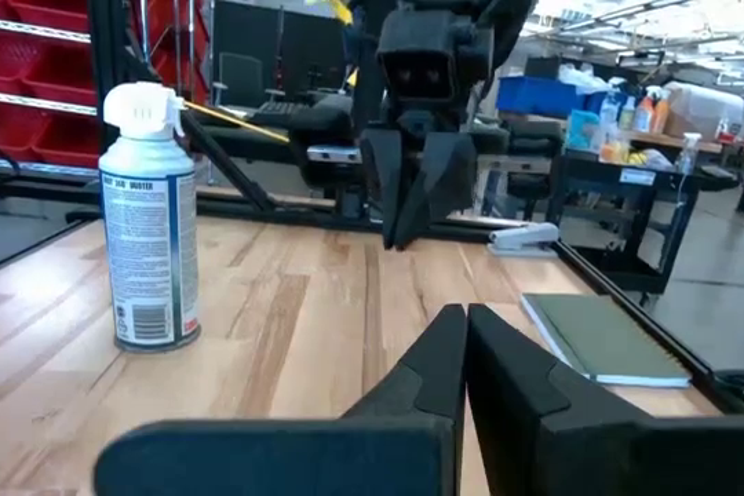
Question: I want to touch the white nozzle at (142, 104). How should I move, in my own frame?
Answer: left by 22 centimetres / up by 4 centimetres / forward by 25 centimetres

